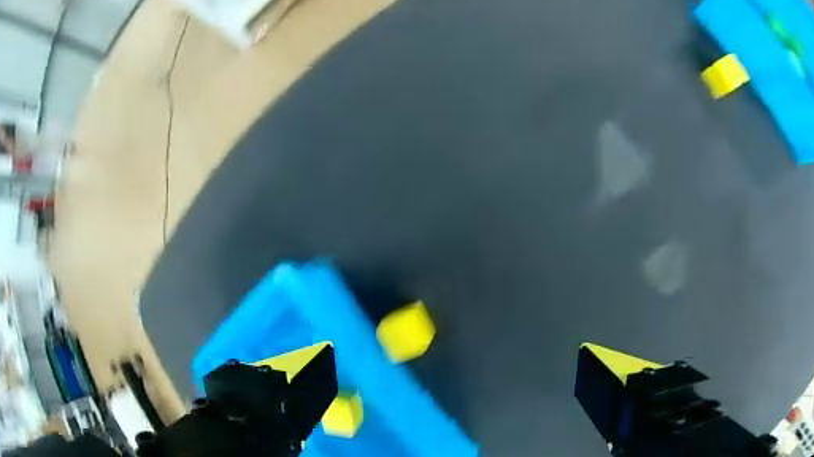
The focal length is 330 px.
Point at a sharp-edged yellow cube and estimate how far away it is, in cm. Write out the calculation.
Pixel: (405, 334)
Opposite edges: (383, 345), (433, 320)
Span in pixels = √((433 − 383)² + (345 − 320)²) = 56 px
Actual span ≈ 4.4 cm
Depth = focal length × actual span / span in pixels = 330 × 4.4 / 56 = 25.9 cm
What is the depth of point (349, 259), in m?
0.276
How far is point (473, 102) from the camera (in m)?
0.267
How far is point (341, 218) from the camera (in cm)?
27.7
